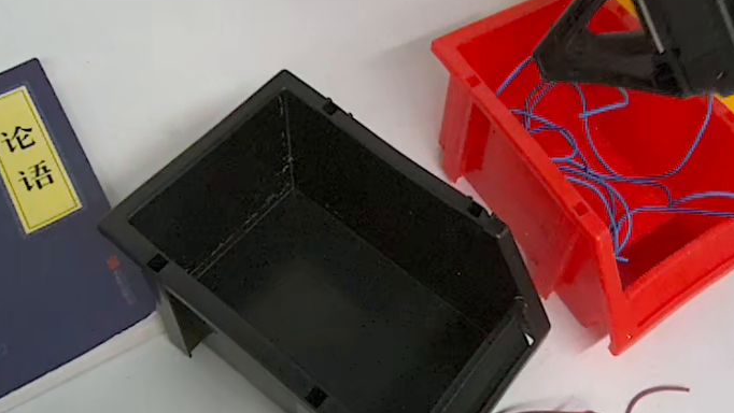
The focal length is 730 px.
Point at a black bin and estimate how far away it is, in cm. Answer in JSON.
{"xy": [328, 265], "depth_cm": 40.4}
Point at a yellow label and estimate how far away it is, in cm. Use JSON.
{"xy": [20, 144], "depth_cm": 40.7}
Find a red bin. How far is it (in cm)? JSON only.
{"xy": [573, 260], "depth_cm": 37.2}
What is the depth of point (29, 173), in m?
0.399
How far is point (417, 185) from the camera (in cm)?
34.8
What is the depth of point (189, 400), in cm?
35.9
